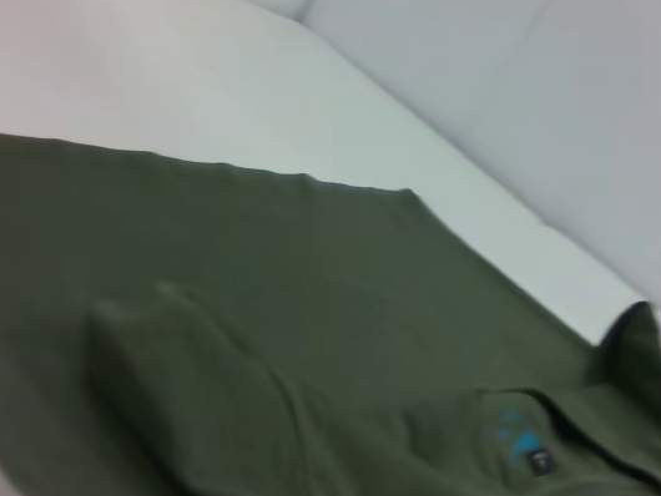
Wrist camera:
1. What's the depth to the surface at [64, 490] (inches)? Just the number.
10.1
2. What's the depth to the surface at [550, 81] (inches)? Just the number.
40.1
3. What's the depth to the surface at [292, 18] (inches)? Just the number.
51.1
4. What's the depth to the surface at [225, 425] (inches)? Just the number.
12.3
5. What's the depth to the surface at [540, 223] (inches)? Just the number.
38.0
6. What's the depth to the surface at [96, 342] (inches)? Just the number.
12.6
